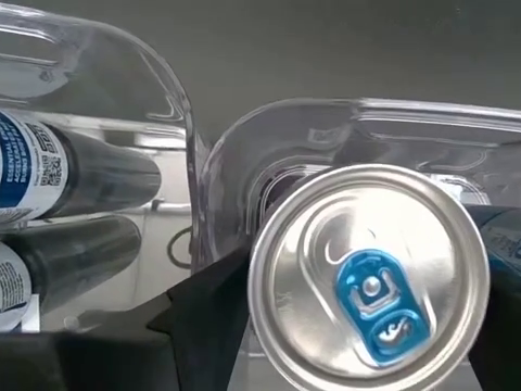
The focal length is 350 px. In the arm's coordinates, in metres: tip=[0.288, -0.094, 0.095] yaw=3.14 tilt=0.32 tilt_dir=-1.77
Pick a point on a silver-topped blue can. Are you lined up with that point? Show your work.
Silver-topped blue can: at (369, 287)
Going straight down, the gripper lands at: (346, 257)
Error right in the image ≈ 0.000 m
Error up in the image ≈ 0.001 m
Image right, in the arm's axes = (cos(yaw), sin(yaw)) = (cos(3.14), sin(3.14)) = (-1.000, 0.002)
Image up, in the arm's axes = (-sin(yaw), cos(yaw)) = (-0.002, -1.000)
Move = error right × image right + error up × image up = 0.000 × (-1.000, 0.002) + 0.001 × (-0.002, -1.000) = (0.000, -0.001) m
Goal = tip + move = (0.288, -0.094) + (0.000, -0.001) = (0.288, -0.095) m
Distance to move = √(0.000² + (-0.001)²) = 0.001 m
Lined up (within 0.02 m)? 0.001 < 0.02, so yes
